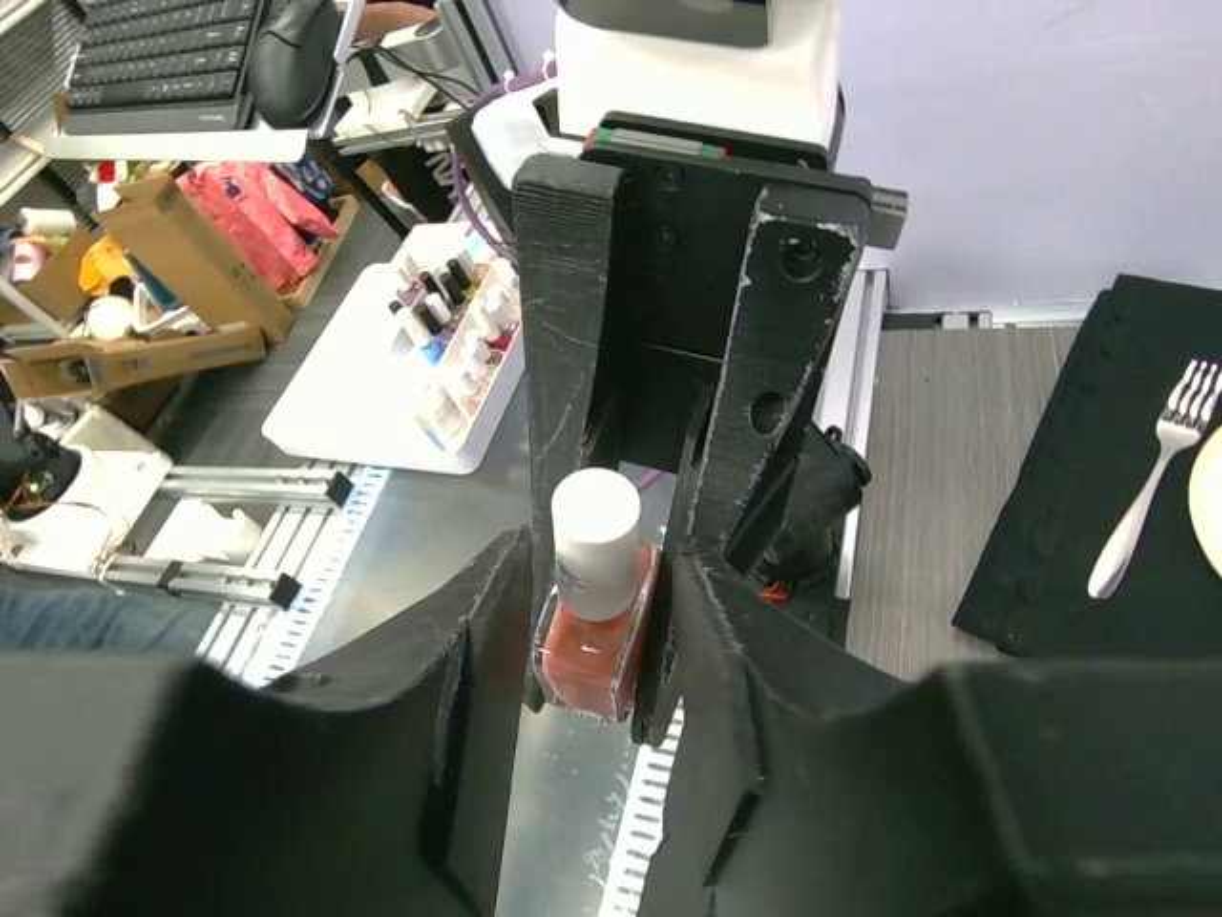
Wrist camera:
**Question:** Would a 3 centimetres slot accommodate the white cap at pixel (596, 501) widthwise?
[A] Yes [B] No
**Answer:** A

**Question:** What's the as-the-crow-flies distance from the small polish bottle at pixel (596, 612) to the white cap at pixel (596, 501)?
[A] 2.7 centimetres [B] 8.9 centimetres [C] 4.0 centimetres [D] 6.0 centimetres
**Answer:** A

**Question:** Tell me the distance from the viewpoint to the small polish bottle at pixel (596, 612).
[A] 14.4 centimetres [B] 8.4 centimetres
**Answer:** A

